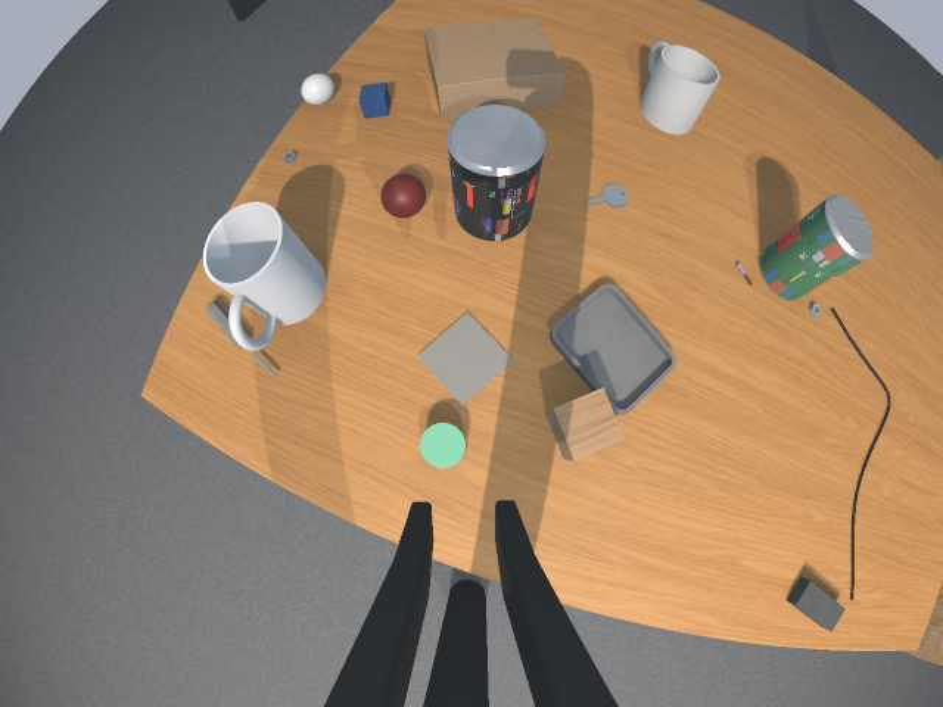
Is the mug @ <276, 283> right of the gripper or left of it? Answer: left
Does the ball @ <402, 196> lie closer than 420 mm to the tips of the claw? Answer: yes
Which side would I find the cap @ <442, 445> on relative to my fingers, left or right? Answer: left
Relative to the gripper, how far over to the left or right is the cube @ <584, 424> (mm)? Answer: 91 mm right
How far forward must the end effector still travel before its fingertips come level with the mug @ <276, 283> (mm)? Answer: 198 mm
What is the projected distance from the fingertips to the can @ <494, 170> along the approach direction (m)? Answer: 0.188 m
